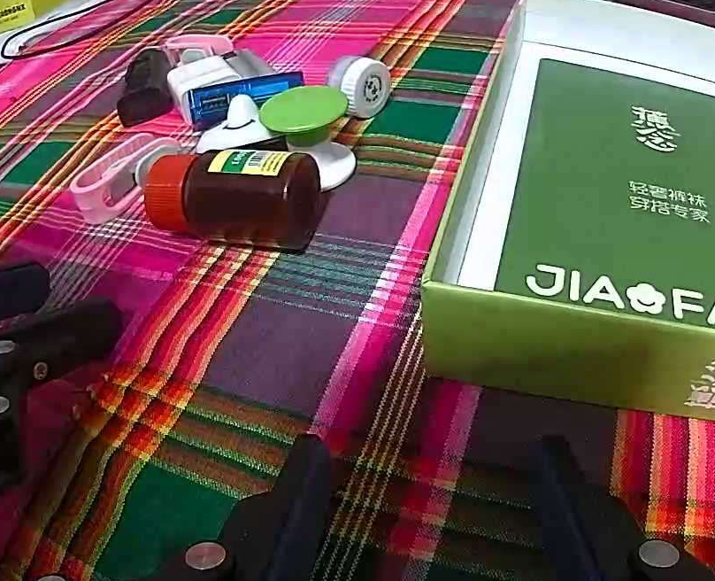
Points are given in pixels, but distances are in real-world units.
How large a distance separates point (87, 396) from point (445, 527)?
0.361ft

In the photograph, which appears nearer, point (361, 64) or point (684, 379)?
point (684, 379)

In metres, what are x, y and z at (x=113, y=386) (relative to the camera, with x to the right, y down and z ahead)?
(-0.074, 0.028, 0.150)

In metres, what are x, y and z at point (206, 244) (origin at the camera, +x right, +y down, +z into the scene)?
(-0.055, -0.017, 0.191)

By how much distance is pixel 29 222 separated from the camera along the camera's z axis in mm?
218

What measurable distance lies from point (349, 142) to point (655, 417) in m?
0.163

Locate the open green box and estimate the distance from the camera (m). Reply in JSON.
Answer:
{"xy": [676, 374], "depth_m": 0.110}

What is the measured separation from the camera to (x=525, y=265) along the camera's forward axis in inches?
6.45

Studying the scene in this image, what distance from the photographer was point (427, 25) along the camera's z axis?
0.327 metres

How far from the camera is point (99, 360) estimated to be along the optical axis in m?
0.158

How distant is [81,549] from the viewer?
11.5 centimetres

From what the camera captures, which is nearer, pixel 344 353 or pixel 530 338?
pixel 530 338

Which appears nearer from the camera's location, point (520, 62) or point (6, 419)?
point (6, 419)

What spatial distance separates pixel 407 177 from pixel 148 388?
0.397 ft

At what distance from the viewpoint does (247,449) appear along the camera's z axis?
0.133 m

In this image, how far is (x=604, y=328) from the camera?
0.354 feet

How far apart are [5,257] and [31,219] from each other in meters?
0.025

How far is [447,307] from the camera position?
0.119 meters
